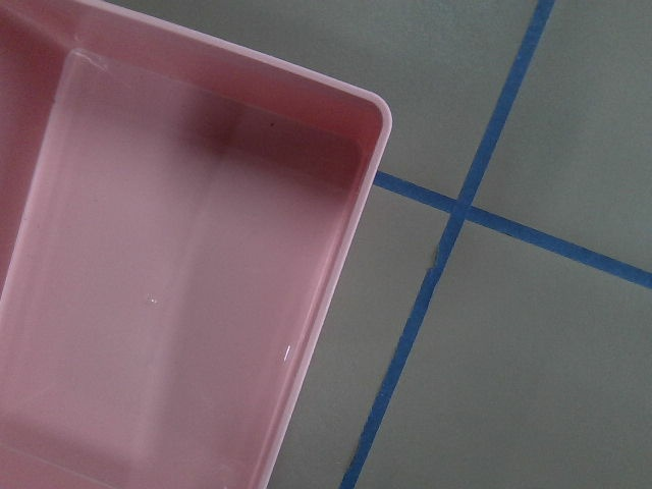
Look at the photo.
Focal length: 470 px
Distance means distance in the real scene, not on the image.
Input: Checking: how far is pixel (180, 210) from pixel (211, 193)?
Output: About 1.0 in
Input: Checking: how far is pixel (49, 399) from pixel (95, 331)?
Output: About 2.6 in
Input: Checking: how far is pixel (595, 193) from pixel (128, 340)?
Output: About 13.6 in
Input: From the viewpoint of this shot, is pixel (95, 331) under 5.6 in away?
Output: Nope
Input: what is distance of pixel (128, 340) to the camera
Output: About 13.6 in
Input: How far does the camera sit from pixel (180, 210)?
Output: About 13.2 in
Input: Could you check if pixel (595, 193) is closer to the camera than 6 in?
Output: Nope
